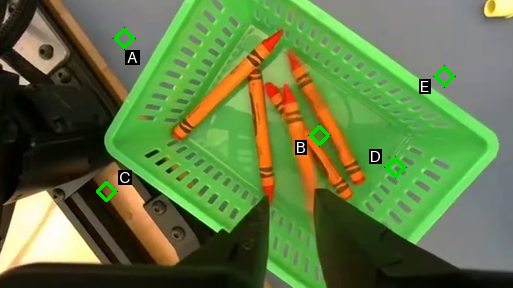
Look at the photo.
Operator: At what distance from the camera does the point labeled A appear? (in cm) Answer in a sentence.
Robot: The depth is 20.6 cm.
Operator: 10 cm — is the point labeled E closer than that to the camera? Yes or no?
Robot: No.
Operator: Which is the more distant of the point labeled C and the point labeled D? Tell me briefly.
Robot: the point labeled C
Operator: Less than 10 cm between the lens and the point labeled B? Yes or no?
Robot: No.
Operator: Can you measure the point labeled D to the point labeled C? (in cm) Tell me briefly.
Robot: Best guess: 19.6 cm.
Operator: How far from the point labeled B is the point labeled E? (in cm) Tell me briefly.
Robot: ~8.1 cm
